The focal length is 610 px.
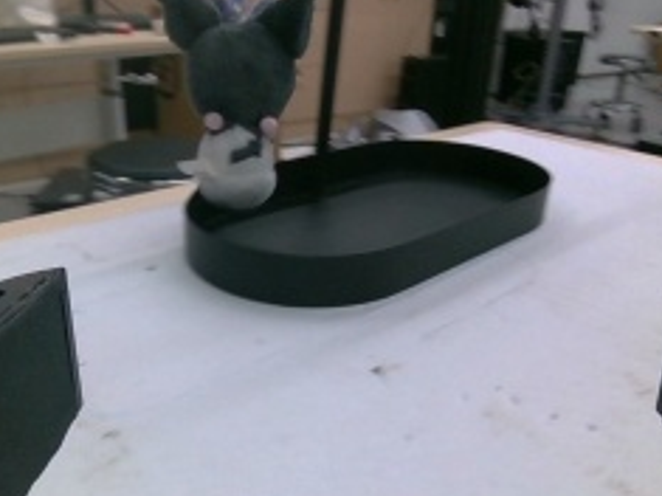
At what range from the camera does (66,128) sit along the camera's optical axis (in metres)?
1.863

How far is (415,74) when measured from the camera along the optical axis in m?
3.243

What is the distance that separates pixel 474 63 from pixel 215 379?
1.782 metres

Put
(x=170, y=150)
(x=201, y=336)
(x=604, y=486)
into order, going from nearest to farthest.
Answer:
(x=604, y=486) → (x=201, y=336) → (x=170, y=150)

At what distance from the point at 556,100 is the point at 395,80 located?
1.199m

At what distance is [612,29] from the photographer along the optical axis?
4.250 m

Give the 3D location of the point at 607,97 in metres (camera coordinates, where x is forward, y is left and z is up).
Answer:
(4.250, -1.874, 1.024)

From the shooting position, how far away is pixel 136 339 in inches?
11.19

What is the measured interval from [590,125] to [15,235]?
376.1 cm

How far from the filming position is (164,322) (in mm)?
300

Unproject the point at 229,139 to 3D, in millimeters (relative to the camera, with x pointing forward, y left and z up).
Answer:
(371, 62, 66)

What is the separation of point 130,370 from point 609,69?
4566mm

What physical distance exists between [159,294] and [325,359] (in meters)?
0.106

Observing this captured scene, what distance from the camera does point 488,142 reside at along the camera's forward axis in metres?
0.689

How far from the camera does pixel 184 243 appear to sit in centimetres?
38.9

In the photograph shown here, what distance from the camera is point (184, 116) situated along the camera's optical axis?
7.653 ft

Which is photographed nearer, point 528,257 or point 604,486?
point 604,486

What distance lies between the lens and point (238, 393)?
253mm

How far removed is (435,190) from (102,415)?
13.75 inches

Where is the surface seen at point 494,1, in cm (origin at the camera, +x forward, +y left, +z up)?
(182.0, -47.5, 72.0)

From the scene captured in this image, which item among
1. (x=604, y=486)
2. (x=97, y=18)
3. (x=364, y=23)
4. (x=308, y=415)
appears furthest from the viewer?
(x=364, y=23)

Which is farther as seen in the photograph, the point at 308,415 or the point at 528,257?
the point at 528,257

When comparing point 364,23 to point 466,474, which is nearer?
point 466,474
